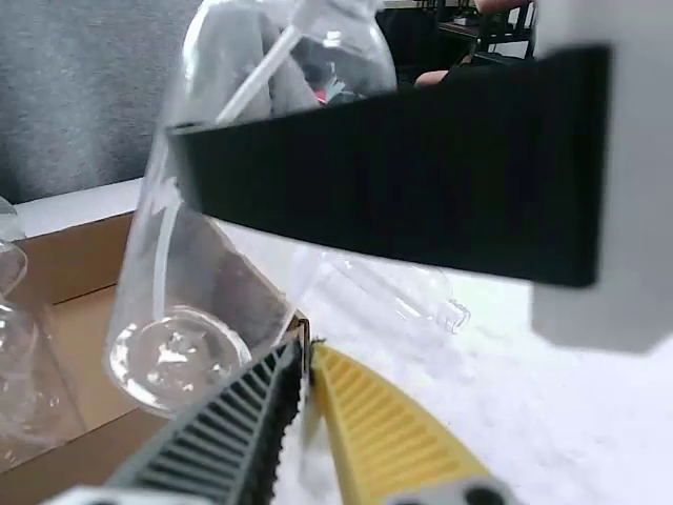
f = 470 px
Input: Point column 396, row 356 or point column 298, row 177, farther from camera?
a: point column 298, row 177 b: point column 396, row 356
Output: b
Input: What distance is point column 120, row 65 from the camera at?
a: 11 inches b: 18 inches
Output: b
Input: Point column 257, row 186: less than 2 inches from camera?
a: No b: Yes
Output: a
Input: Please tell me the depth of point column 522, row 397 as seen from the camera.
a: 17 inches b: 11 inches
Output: b
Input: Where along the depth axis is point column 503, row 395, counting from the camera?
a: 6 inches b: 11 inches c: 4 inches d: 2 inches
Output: b
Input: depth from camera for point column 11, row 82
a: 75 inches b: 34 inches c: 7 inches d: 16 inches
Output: d
